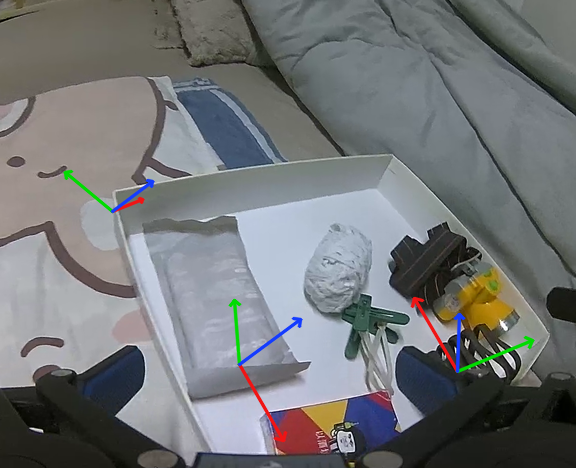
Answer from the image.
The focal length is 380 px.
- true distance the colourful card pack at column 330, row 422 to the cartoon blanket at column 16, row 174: 0.39 meters
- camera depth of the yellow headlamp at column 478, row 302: 0.32 meters
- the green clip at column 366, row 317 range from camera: 0.28 meters
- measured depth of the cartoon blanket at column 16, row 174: 0.33 meters
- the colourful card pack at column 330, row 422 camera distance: 0.22 meters
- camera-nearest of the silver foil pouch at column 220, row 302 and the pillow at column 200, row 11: the silver foil pouch
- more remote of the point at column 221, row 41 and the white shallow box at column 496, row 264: the point at column 221, row 41
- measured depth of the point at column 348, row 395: 0.26 meters
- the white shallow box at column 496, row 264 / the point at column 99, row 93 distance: 0.52 meters
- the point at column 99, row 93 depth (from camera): 0.43 meters
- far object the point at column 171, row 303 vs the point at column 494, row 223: the point at column 494, row 223
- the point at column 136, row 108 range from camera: 0.43 meters
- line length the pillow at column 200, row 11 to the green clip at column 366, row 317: 0.62 meters
